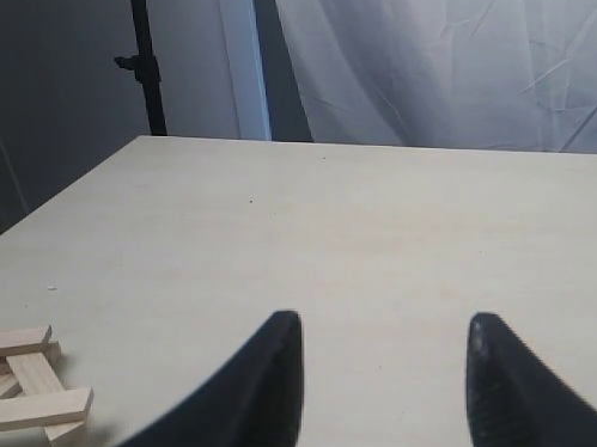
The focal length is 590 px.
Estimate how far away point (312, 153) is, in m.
0.680
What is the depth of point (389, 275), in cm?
46.3
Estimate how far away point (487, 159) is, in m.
0.656
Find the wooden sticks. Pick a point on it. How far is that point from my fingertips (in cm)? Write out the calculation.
Where the fingertips would meet: pixel (389, 352), depth ~ 12.0 cm
Wooden sticks: pixel (47, 408), depth ~ 31.3 cm
Ahead = object depth - fingertip depth = 31.3 - 12.0 = 19.3 cm
Right of the fingertips ~ -17.7 cm
Down from the fingertips ~ 8.0 cm
Distance = sqrt(ahead**2 + right**2 + down**2) = sqrt(19.3**2 + (-17.7)**2 + 8.0**2) = 27.4 cm
